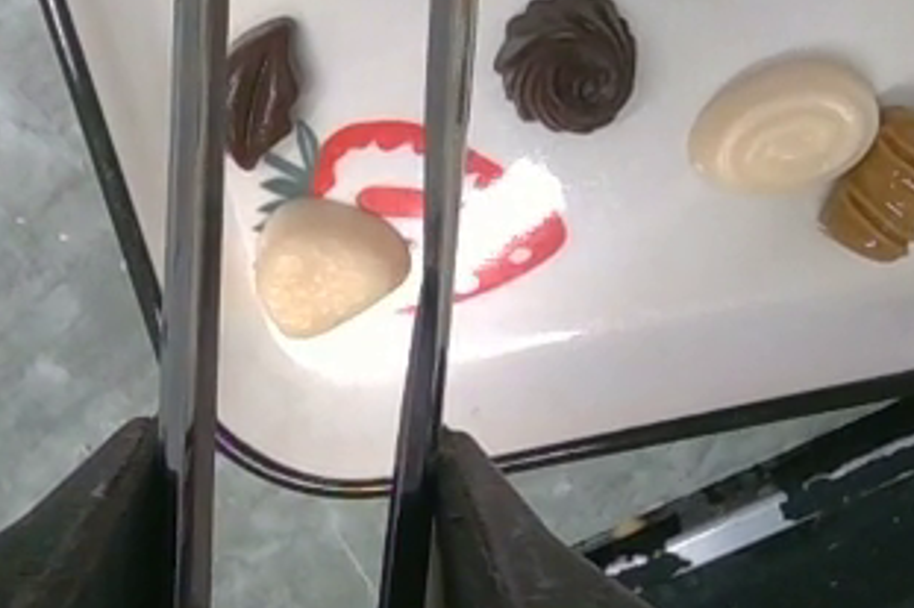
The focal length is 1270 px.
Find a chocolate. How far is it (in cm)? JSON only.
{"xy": [565, 45], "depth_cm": 25.2}
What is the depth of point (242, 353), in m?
0.290
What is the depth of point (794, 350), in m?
0.286
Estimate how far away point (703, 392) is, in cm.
28.7
